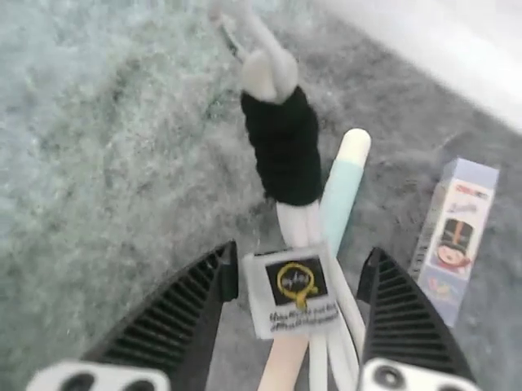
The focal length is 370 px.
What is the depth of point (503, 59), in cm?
15.8
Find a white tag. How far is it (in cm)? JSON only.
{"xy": [289, 283], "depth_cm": 11.7}
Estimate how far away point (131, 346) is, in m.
0.082
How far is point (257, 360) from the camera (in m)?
0.138
